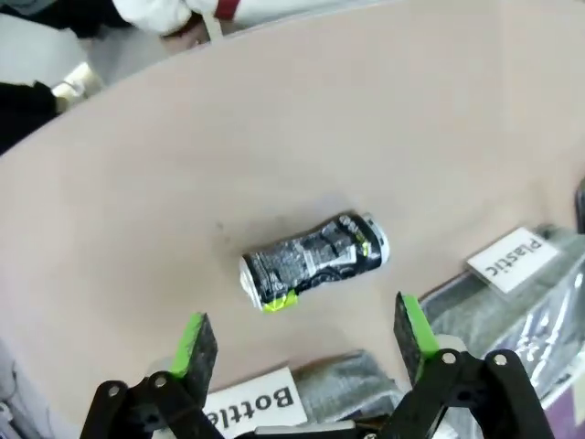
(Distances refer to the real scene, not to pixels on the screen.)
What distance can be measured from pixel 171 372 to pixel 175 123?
24.9cm

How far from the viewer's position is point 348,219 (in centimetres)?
31.2

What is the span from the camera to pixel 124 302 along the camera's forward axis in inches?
11.80

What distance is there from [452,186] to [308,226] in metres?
0.18

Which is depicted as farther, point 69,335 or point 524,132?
point 524,132

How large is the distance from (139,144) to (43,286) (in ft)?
0.61

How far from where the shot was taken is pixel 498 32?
34.7 cm

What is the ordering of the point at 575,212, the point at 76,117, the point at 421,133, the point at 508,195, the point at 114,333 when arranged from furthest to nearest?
the point at 575,212, the point at 508,195, the point at 421,133, the point at 114,333, the point at 76,117

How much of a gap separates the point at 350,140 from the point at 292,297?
16.4cm

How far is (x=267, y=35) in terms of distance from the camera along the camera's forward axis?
0.29 m

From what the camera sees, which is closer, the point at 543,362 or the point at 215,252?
the point at 215,252

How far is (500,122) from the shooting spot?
36.1cm

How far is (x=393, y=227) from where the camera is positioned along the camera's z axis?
0.35m

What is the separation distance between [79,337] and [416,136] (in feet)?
1.41

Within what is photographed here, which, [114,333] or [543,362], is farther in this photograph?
[543,362]

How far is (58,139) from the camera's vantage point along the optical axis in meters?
0.26

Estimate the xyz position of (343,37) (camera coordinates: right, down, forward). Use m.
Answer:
(0.053, -0.196, 0.308)

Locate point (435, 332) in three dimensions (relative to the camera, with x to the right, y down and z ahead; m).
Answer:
(0.159, 0.120, 0.332)

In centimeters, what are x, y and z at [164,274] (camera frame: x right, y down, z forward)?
(-12.5, 4.9, 30.5)

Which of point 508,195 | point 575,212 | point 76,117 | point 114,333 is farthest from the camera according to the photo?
point 575,212

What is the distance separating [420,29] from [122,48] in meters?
1.08

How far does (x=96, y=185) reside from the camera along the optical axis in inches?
11.01

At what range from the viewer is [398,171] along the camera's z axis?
0.34 metres
